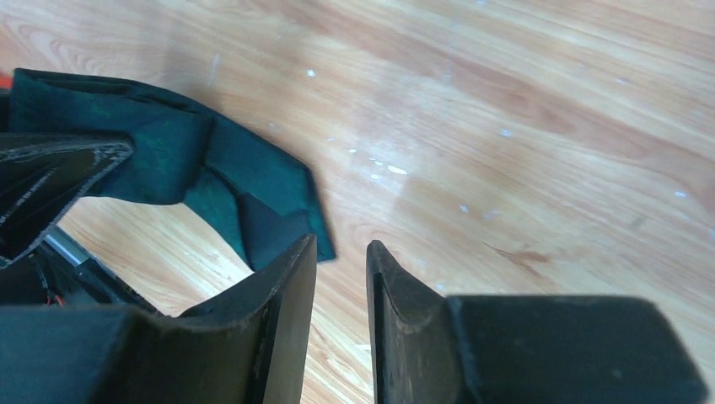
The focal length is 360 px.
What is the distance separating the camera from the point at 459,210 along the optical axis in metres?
0.179

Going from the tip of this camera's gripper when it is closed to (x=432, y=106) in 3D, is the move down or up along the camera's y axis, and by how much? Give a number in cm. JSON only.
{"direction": "up", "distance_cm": 6.2}

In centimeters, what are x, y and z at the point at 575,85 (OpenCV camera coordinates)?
(9.0, -4.7, 14.6)

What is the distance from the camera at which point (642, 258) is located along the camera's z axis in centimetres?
15.0

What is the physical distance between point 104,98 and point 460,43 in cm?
17.3

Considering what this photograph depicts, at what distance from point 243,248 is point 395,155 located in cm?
11.7

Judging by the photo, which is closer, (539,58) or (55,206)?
(539,58)

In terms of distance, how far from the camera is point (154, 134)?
203 millimetres

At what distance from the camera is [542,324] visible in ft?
0.106

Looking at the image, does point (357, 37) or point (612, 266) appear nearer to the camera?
point (612, 266)

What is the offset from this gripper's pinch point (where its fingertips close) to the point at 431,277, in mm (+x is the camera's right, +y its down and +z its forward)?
(47, 23, 44)

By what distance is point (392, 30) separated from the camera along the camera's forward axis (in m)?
0.171

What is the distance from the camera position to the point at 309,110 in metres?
0.201

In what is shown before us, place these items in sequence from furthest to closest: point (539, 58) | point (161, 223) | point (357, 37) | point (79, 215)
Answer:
point (79, 215), point (161, 223), point (357, 37), point (539, 58)

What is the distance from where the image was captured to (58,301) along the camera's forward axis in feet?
1.174

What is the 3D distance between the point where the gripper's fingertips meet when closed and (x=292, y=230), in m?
0.070

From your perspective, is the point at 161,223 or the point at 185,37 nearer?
the point at 185,37

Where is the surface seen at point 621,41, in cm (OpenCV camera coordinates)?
(10.2, -6.0, 13.6)

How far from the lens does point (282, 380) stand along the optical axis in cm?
8.8

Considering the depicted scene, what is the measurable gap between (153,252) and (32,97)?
0.153 m

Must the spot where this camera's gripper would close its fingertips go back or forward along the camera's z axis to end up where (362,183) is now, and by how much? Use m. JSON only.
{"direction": "forward", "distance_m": 0.048}

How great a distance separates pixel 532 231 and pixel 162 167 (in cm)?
20.5

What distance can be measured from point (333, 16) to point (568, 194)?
14.0 centimetres

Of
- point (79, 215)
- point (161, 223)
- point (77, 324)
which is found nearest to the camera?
point (77, 324)

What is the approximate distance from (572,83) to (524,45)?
0.083ft

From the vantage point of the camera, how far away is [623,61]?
13.7 cm

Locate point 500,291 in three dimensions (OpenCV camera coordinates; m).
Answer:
(0.073, 0.046, 0.179)
